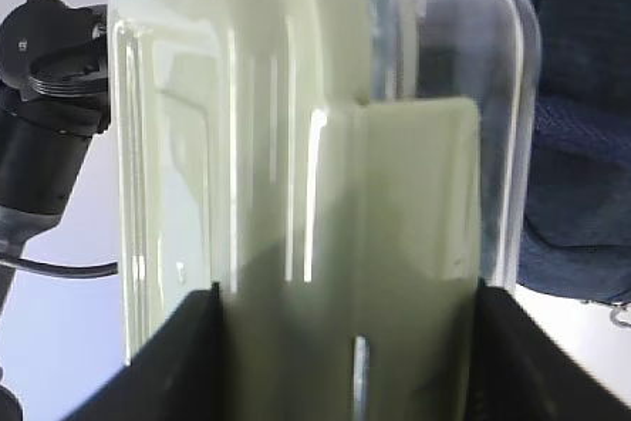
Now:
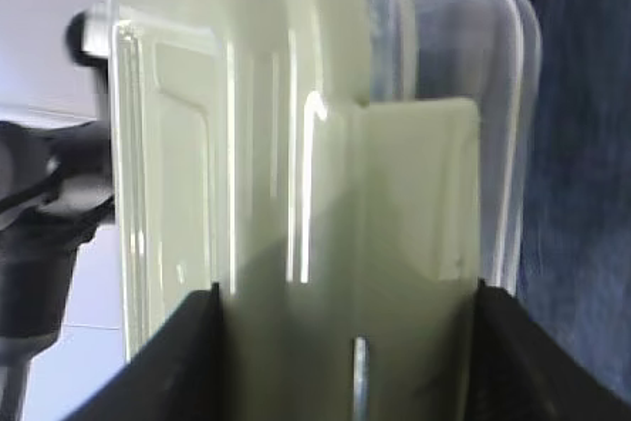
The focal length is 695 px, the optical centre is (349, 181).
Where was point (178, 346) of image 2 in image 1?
on the gripper
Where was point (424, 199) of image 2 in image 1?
moved
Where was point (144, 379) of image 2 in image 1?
on the gripper
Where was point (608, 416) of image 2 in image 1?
on the gripper
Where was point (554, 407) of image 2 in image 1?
on the gripper
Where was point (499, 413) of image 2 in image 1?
on the gripper
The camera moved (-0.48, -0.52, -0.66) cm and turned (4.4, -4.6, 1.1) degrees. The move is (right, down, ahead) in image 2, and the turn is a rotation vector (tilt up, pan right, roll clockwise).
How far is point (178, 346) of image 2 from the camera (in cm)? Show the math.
In image 1: it moves with the camera, so can't triangulate
Estimated depth ≈ 9.3 cm
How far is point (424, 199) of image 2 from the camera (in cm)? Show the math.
In image 1: it moved, so can't triangulate
Estimated depth ≈ 9.7 cm
